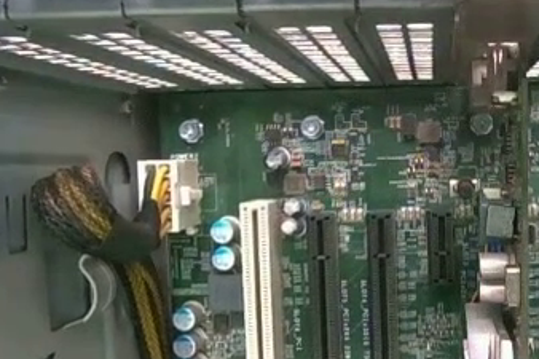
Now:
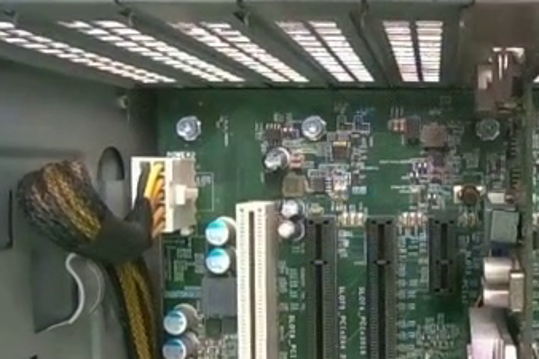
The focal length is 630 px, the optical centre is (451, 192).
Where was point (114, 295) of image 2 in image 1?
[124, 294]
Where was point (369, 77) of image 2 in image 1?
[364, 77]
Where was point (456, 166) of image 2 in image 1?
[452, 161]
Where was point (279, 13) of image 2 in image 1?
[278, 21]
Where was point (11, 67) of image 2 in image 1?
[21, 78]
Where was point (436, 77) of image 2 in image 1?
[429, 75]
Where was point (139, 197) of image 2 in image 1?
[146, 198]
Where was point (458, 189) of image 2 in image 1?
[454, 182]
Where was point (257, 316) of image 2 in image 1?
[263, 311]
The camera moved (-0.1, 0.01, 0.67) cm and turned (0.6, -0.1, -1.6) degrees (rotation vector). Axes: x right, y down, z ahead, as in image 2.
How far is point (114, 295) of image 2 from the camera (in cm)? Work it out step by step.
In image 1: (124, 294)
Lens distortion: small
With the camera's turn undone = (124, 294) rotated by (-0.6, 0.1, 1.6) degrees = (122, 292)
Shift in x = 122 - 114 = 8 px, too small to triangulate
Estimated depth ~ 19.2 cm
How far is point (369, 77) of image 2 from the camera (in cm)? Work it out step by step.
In image 1: (364, 77)
Lens distortion: small
With the camera's turn undone = (364, 77) rotated by (-0.6, 0.1, 1.6) degrees = (368, 81)
Shift in y = 81 - 77 = 4 px, too small to triangulate
Estimated depth ~ 18.8 cm
